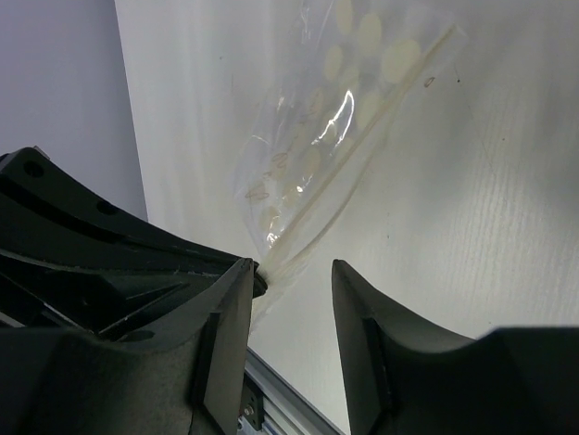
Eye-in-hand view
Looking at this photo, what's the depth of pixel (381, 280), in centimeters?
26.1 centimeters
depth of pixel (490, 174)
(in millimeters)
185 millimeters
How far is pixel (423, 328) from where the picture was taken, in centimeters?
7.8 centimeters
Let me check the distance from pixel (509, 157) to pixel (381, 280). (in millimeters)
121 millimeters
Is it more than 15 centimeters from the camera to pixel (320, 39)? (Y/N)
Y
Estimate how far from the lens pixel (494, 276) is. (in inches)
7.7 inches
